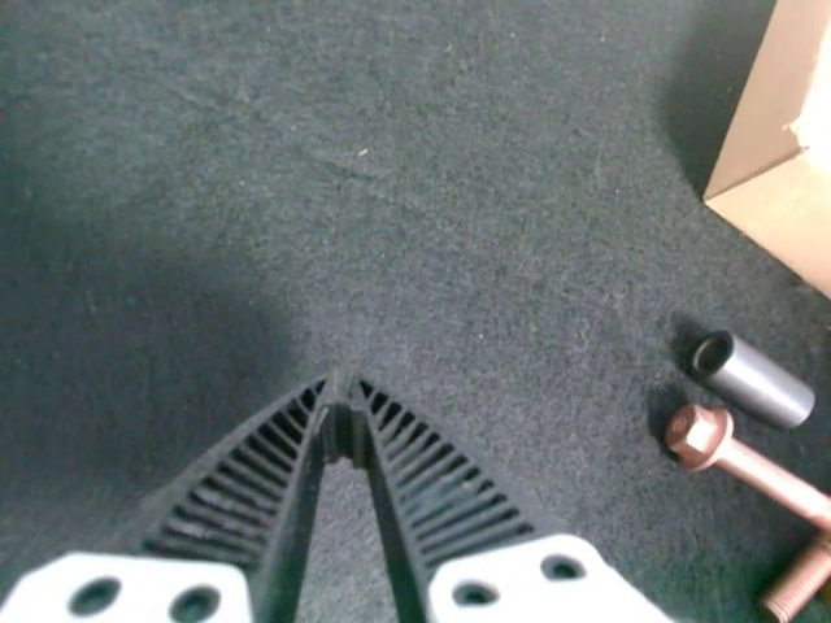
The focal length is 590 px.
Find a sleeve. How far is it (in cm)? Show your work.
Position in the image: (755, 378)
Edges: (736, 405), (768, 358)
Size in pixels = √((768 − 736)² + (405 − 358)²) = 57 px
True size ≈ 1.6 cm
Depth = focal length × true size / size in pixels = 590 × 1.6 / 57 = 16.6 cm
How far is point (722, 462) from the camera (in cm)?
16.4
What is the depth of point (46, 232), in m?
0.133
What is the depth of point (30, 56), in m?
0.141
